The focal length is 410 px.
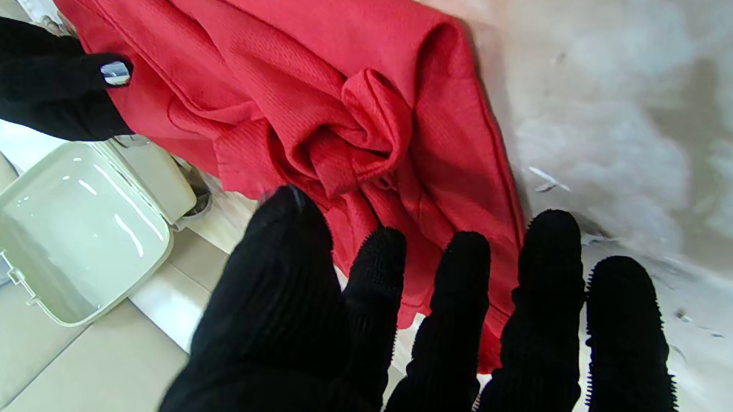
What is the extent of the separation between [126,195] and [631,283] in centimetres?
70.3

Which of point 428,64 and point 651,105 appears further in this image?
point 428,64

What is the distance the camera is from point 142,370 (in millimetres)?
559

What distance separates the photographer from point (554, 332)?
104 mm

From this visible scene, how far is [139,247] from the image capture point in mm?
623

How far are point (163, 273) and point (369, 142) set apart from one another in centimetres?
58.3

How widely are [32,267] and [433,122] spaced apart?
2.328 feet

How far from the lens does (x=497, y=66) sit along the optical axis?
0.378ft

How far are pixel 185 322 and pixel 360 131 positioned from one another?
537 mm

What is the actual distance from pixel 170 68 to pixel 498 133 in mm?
178

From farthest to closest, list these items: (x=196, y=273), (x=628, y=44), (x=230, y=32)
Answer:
(x=196, y=273) → (x=230, y=32) → (x=628, y=44)

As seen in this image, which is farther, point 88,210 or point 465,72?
point 88,210

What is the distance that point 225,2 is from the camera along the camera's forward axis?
0.19 metres

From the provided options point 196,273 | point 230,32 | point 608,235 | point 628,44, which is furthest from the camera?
point 196,273

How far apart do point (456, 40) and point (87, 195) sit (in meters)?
0.74

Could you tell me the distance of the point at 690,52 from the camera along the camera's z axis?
0.263 feet

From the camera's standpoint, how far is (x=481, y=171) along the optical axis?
0.14 metres

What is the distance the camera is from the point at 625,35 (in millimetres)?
87

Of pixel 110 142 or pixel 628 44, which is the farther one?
pixel 110 142

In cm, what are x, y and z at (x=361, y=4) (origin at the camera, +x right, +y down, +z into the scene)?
(-0.1, -6.5, 13.4)

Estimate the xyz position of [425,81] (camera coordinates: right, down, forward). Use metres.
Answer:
(0.020, -0.041, 0.135)

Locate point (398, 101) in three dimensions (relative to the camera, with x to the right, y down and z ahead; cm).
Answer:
(1.1, -3.6, 14.2)

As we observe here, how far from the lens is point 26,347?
0.58m
